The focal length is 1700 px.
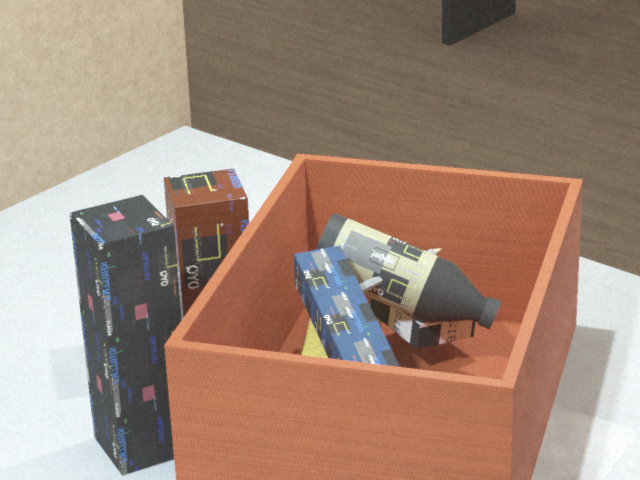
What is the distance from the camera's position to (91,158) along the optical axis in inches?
85.37

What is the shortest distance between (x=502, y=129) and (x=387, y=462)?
2886mm

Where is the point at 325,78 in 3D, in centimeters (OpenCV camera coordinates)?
(1.5, -43.7, 459.6)

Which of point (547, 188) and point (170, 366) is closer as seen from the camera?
point (170, 366)

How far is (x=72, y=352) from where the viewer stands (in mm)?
1772

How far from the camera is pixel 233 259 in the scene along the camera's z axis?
158.1 centimetres

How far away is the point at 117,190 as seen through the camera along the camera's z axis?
6.941 ft

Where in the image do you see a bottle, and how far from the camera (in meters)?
(408, 275), 1.642 meters

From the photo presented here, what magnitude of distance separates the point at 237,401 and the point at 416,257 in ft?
0.932

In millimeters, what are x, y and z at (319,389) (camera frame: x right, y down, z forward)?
(0, 125, 1424)

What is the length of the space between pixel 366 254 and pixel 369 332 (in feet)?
0.459

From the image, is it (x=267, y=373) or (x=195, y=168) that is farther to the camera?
(x=195, y=168)

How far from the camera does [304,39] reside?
4.864 metres

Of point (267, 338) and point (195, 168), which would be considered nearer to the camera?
point (267, 338)

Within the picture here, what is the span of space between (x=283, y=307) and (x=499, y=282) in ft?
0.750

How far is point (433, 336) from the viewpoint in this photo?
168.9cm

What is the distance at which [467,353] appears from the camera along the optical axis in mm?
1739

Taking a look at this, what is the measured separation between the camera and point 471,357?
1.732 m
